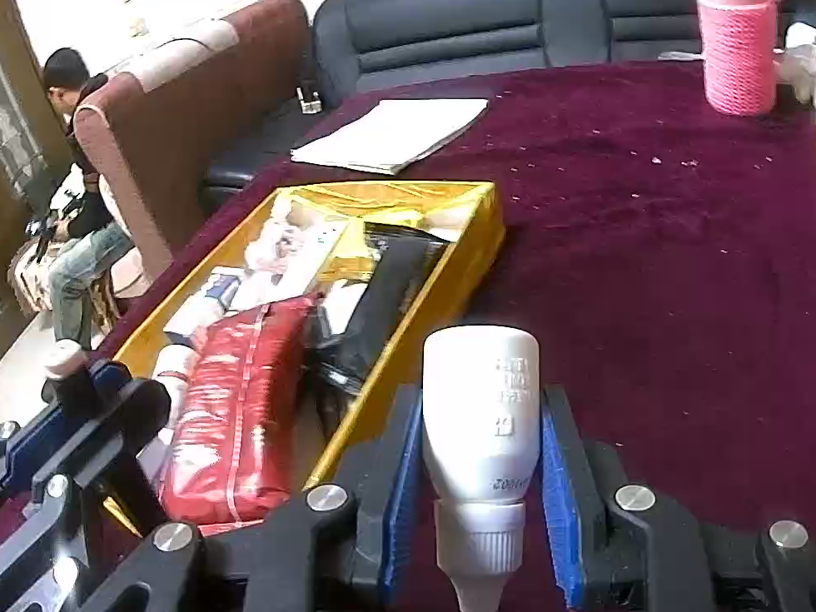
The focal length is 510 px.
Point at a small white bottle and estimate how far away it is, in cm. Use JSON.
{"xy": [483, 417], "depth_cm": 9.7}
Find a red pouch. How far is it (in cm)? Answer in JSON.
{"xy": [237, 417], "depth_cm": 22.5}
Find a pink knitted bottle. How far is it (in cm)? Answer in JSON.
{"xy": [738, 47], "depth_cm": 40.3}
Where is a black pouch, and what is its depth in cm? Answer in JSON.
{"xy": [387, 301], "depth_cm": 29.0}
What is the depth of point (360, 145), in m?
0.565
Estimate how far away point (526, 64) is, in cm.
135.6
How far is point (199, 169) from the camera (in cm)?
131.7
